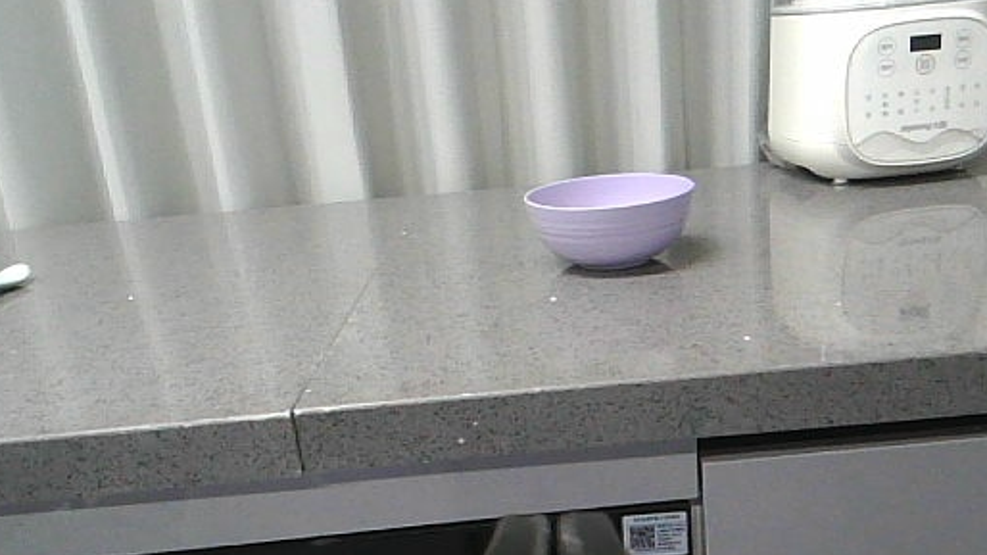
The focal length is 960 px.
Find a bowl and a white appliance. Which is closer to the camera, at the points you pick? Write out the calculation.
Bowl: at (601, 221), depth ≈ 70.1 cm
White appliance: at (884, 10), depth ≈ 89.6 cm
Compare the depths: 70.1 < 89.6
Answer: bowl
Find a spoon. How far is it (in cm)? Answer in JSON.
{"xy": [8, 279], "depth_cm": 85.5}
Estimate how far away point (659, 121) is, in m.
1.13
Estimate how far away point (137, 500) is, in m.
0.56
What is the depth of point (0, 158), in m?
1.13
